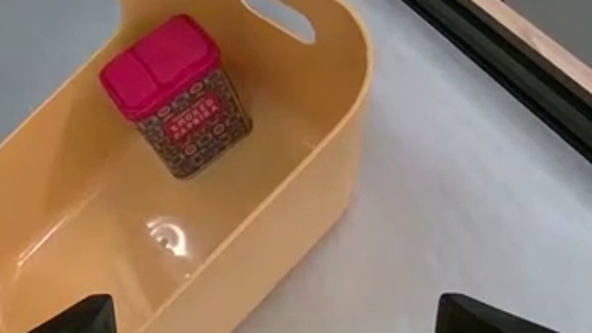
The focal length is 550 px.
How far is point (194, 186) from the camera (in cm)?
37.4
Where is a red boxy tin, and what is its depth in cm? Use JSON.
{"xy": [165, 82], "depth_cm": 30.8}
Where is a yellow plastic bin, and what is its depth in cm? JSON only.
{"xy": [72, 221], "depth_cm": 39.1}
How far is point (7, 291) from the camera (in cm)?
38.1
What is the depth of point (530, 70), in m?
0.330
